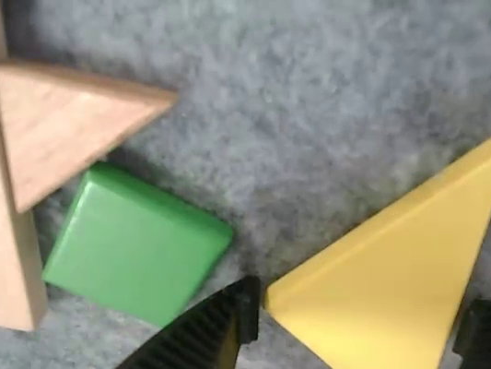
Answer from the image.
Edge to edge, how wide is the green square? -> 3.4 cm
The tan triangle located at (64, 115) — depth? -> 8.3 cm
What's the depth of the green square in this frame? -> 9.9 cm
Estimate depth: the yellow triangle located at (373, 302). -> 10.5 cm
